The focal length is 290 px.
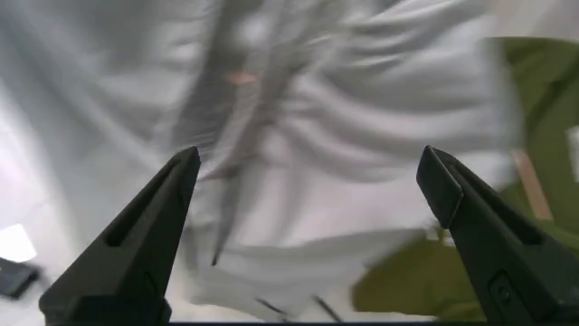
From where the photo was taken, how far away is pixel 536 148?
35.1 cm

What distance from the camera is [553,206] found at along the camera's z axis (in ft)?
1.071

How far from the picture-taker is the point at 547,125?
0.348 meters

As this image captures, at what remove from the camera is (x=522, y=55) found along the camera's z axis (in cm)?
37.2

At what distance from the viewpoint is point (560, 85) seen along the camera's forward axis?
345 millimetres

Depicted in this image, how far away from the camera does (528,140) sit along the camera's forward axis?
0.359 m

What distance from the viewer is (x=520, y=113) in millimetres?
366

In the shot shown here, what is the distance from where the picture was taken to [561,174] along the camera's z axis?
0.328 metres

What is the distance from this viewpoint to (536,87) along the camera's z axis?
35.7 centimetres
